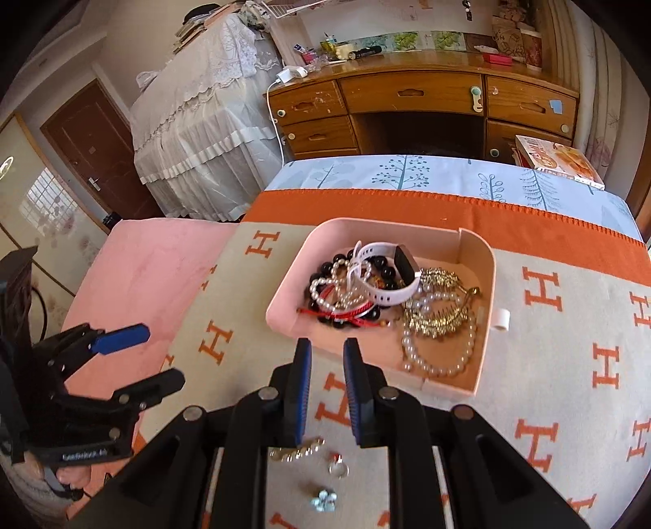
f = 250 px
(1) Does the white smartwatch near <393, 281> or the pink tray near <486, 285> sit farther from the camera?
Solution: The white smartwatch is deeper.
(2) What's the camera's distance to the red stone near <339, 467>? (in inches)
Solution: The red stone near <339, 467> sits about 6.4 inches away.
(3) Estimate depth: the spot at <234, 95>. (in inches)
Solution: Looks like 32.8 inches.
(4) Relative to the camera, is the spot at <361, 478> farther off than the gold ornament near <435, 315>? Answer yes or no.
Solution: no
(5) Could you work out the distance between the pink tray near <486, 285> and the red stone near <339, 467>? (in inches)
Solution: Straight line: 7.5 inches.
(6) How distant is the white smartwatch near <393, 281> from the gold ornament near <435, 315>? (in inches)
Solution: About 2.0 inches, straight-line.
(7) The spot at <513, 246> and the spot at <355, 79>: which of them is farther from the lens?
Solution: Probably the spot at <355, 79>.
